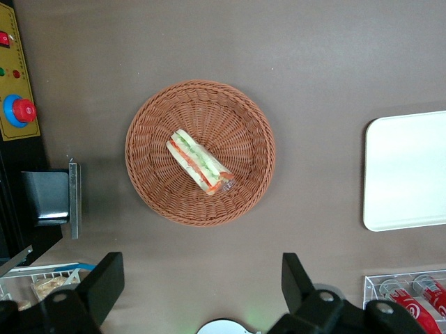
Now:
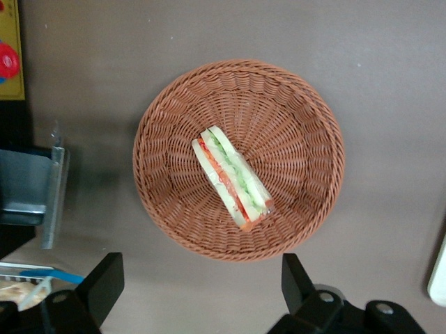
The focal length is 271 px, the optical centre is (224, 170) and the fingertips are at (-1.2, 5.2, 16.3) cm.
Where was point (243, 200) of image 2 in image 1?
[205, 174]
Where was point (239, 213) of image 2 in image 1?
[204, 183]
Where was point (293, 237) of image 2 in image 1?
[251, 198]
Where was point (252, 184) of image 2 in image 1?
[209, 162]
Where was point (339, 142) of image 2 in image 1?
[266, 125]
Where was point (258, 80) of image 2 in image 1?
[202, 92]
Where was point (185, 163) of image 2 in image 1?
[164, 160]
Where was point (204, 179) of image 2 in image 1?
[180, 169]
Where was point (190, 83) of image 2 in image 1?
[156, 102]
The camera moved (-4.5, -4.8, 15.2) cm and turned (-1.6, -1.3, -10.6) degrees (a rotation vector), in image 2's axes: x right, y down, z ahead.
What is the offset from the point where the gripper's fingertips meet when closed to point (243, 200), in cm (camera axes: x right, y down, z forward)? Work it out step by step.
Same point in image 1: (205, 174)
Lens distortion: small
Corrected for the turn = (205, 174) rotated by (1.6, 1.3, 10.6) degrees = (211, 163)
Disparity in y = 163 - 200 = -37 px
Pixels from centre = 163 - 170 = -7 px
Depth = (focal length * move down - pixels from centre * move ahead) / disparity = (271 * (-4.8) - (-7) * 15.2) / (-37) = (-1300.8 - (-106.4)) / (-37) = -1194.4 / (-37) = 32.3 cm
Right of the camera = (x - centre x) * depth / focal length = (243 - 224) * 32.3 / 271 = 2.3 cm
Down from the camera = (y - centre y) * depth / focal length = (200 - 170) * 32.3 / 271 = 3.6 cm
Offset = (right, down, depth) - fingertips = (2.3, 3.6, 32.3) - (-1.2, 5.2, 16.3) = (3.5, -1.6, 16.0) cm
Between the fingers? no
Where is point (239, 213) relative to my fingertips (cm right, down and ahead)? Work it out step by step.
Same point in image 1: (204, 183)
Lens distortion: small
Corrected for the turn = (204, 183) rotated by (1.6, 1.3, 10.6) degrees = (209, 172)
Disparity in y = 172 - 213 = -41 px
Pixels from centre = 172 - 170 = 2 px
Depth = (focal length * move down - pixels from centre * move ahead) / disparity = (271 * (-4.8) - 2 * 15.2) / (-41) = (-1300.8 - 30.4) / (-41) = -1331.2 / (-41) = 32.5 cm
Right of the camera = (x - centre x) * depth / focal length = (239 - 224) * 32.5 / 271 = 1.8 cm
Down from the camera = (y - centre y) * depth / focal length = (213 - 170) * 32.5 / 271 = 5.2 cm
Offset = (right, down, depth) - fingertips = (1.8, 5.2, 32.5) - (-1.2, 5.2, 16.3) = (3.0, 0.0, 16.2) cm
Between the fingers? no
